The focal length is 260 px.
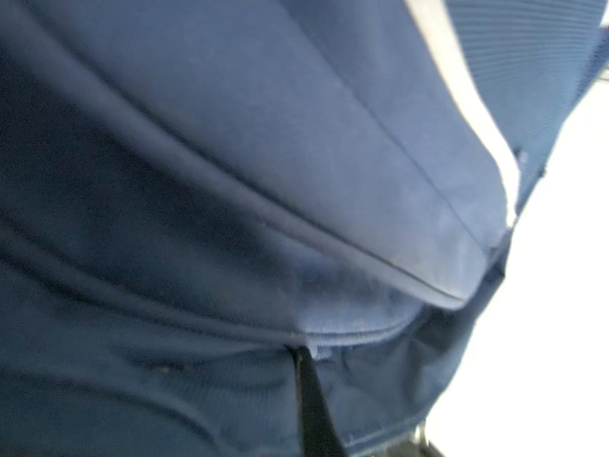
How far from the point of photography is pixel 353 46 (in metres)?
0.049

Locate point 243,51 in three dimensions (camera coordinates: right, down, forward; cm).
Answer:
(-1.1, -2.9, 4.4)

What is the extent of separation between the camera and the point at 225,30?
42 millimetres

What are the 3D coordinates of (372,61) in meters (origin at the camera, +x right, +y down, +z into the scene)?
(0.014, -0.032, 0.052)

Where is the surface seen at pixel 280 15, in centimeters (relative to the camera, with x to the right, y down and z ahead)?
(-0.4, -3.5, 4.4)

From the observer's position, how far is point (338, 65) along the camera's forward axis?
0.164 ft

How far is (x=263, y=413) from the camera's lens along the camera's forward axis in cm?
8.5

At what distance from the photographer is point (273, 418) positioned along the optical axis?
0.064 meters

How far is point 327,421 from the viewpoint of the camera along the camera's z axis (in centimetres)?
6.4

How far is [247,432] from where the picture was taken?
0.085 m

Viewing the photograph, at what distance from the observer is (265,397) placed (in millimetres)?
89

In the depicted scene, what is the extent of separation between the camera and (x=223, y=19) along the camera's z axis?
42mm
